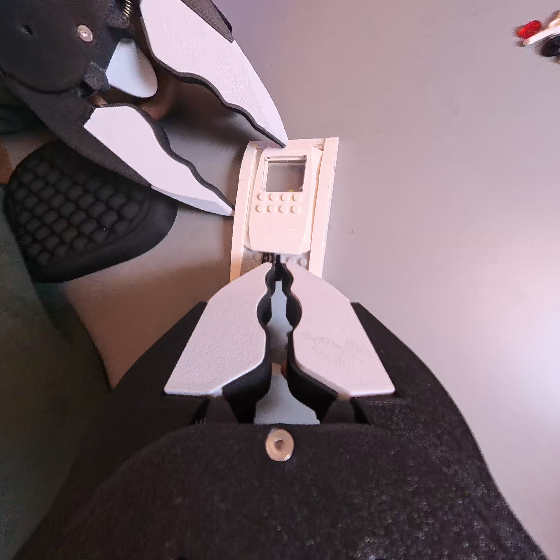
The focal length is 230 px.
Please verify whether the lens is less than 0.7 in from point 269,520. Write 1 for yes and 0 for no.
0
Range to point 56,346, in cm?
17.7 cm
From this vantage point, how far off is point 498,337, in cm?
12.8 cm
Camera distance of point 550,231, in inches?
4.9 in
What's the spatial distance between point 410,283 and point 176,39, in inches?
7.1 in
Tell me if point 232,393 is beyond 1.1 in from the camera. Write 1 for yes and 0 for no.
1
